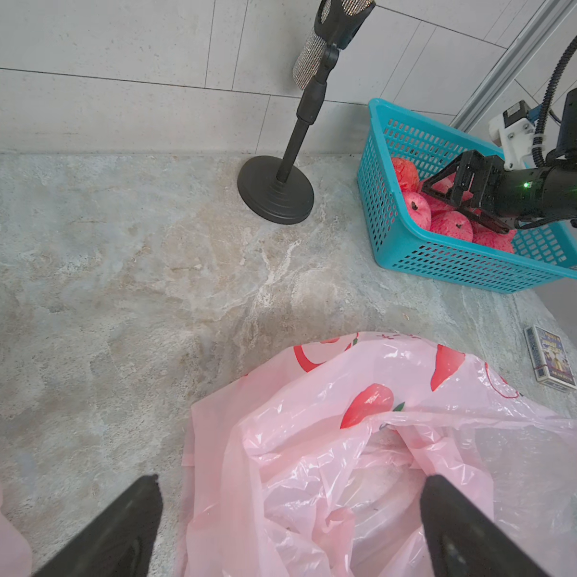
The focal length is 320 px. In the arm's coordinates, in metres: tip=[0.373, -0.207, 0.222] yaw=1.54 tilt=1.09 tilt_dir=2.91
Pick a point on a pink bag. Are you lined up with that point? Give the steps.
Pink bag: pixel (318, 441)
Where the gripper would land, going straight down: (226, 505)
Gap right in the image: about 0.060 m
Gap up in the image: about 0.036 m
Image right, in the arm's axes = (cos(yaw), sin(yaw)) = (cos(1.54), sin(1.54)) = (0.031, 1.000)
Image up, in the arm's axes = (-sin(yaw), cos(yaw)) = (-1.000, 0.031)
Move = gap right * image right + gap up * image up = 0.060 * (0.031, 1.000) + 0.036 * (-1.000, 0.031) = (-0.034, 0.061) m
Target = tip + move = (0.373, -0.207) + (-0.034, 0.061) = (0.339, -0.146) m
Length of the move = sqrt((-0.034)^2 + 0.061^2) = 0.070 m
Lined up (within 0.02 m)? 0.070 >= 0.02, so no
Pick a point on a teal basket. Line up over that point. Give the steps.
Teal basket: pixel (414, 251)
Where the gripper would land, going straight down: (226, 505)
Gap right in the image: about 0.217 m
Gap up in the image: about 0.268 m
Image right, in the arm's axes = (cos(yaw), sin(yaw)) = (cos(1.54), sin(1.54)) = (0.031, 1.000)
Image up, in the arm's axes = (-sin(yaw), cos(yaw)) = (-1.000, 0.031)
Move = gap right * image right + gap up * image up = 0.217 * (0.031, 1.000) + 0.268 * (-1.000, 0.031) = (-0.261, 0.225) m
Target = tip + move = (0.373, -0.207) + (-0.261, 0.225) = (0.112, 0.018) m
Length of the move = sqrt((-0.261)^2 + 0.225^2) = 0.345 m
Lined up to begin with (within 0.02 m)? 0.345 >= 0.02, so no
